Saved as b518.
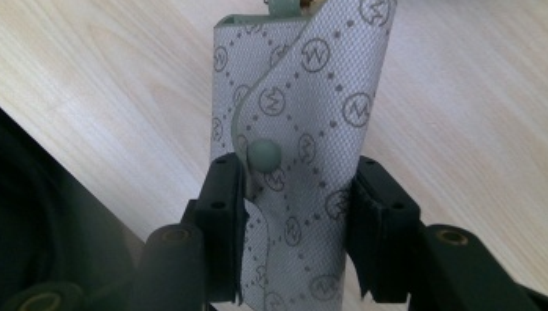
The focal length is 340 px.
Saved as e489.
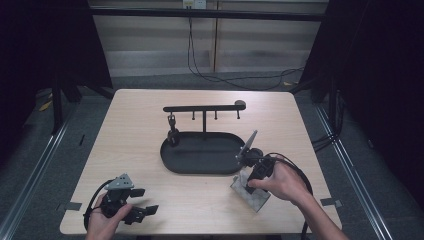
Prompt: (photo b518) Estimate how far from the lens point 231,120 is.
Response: 10.5 cm

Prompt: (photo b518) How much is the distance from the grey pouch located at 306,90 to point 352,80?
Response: 1.1 cm

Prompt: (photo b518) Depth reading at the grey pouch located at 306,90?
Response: 8.0 cm

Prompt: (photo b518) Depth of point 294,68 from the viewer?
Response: 8.1 cm

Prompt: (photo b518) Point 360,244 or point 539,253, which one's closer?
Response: point 360,244

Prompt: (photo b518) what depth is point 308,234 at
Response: 8.9 cm

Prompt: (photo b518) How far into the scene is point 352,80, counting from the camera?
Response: 7.7 cm

